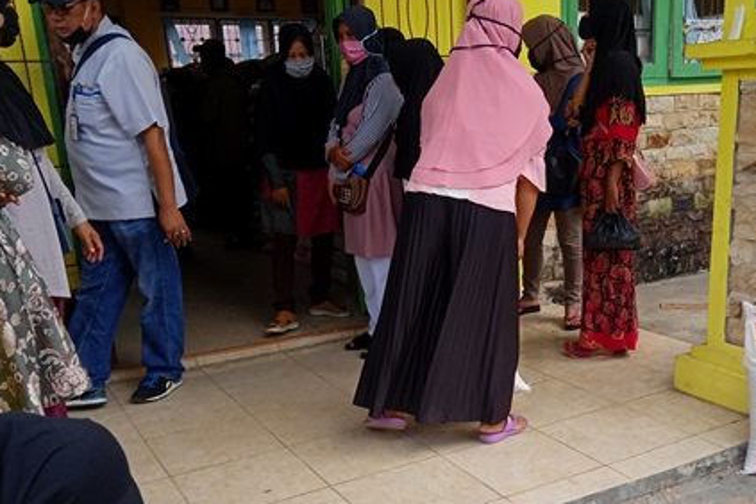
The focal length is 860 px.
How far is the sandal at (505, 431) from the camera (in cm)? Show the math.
Edge pixels: (478, 440), (526, 419)
Physical size ~ 18.8 cm
Size in pixels = sqrt((526 - 478)**2 + (440 - 419)**2) = 52 px
Depth = focal length * physical size / size in pixels = 860 * 18.8 / 52 = 310.9 cm
